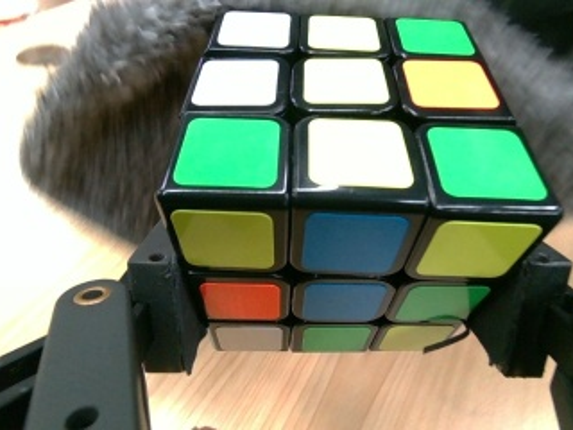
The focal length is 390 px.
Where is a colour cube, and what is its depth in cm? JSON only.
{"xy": [359, 203], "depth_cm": 6.1}
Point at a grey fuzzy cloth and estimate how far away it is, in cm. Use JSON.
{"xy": [83, 163], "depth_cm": 13.2}
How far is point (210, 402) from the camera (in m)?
0.170
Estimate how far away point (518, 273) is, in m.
0.074
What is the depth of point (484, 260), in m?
0.072
